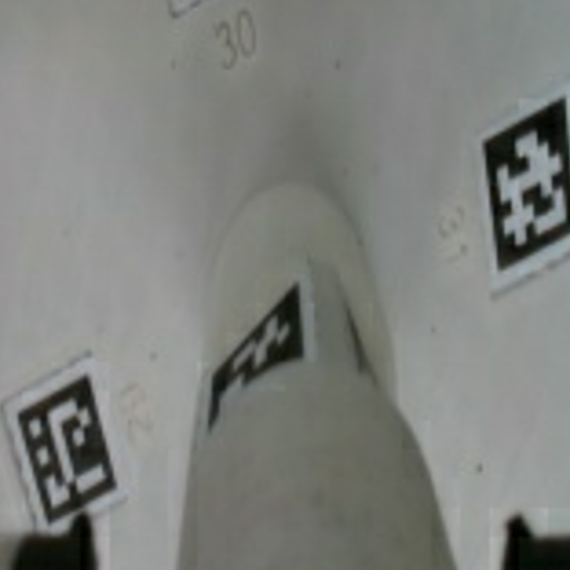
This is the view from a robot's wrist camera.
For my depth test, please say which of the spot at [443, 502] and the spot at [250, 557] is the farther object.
The spot at [443, 502]
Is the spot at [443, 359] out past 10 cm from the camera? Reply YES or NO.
YES
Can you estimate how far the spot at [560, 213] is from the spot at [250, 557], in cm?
10.8 cm
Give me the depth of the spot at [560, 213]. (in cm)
14.3 cm
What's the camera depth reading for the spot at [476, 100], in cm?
13.7 cm
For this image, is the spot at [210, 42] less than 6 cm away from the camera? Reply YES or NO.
NO
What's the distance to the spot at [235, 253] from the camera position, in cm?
13.5 cm
